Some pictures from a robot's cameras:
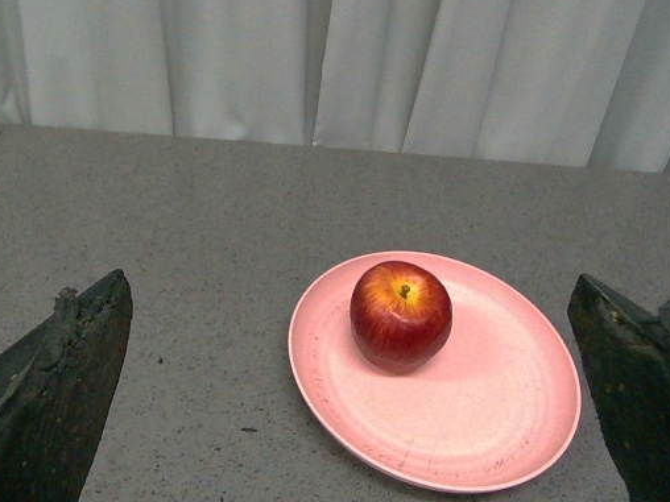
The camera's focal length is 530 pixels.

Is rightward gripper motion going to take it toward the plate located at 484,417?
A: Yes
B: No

A

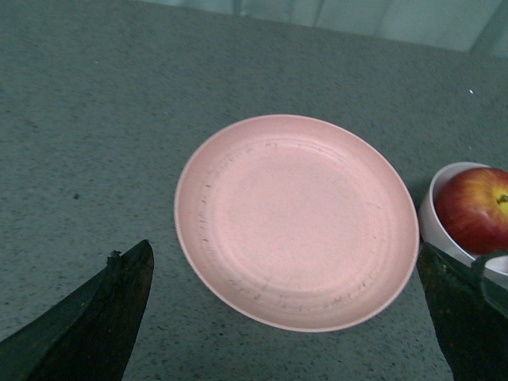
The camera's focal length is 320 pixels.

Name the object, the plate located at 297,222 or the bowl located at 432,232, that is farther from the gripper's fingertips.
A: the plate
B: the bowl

B

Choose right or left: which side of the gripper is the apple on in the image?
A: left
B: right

B

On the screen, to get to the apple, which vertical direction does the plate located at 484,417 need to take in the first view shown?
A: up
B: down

A

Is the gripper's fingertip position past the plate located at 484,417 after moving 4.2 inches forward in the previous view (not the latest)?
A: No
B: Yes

A

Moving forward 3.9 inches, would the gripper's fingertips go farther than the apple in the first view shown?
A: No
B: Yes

A

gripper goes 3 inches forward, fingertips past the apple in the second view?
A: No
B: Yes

A

